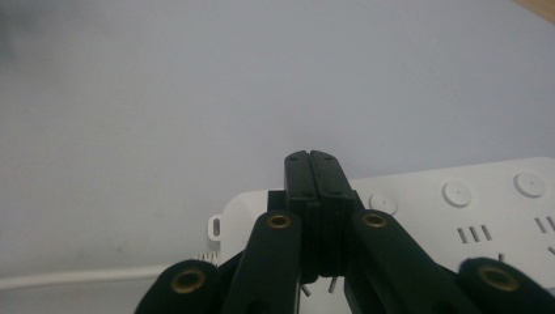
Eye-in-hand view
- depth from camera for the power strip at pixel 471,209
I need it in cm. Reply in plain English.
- Estimated at 15.0 cm.
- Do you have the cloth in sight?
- No.
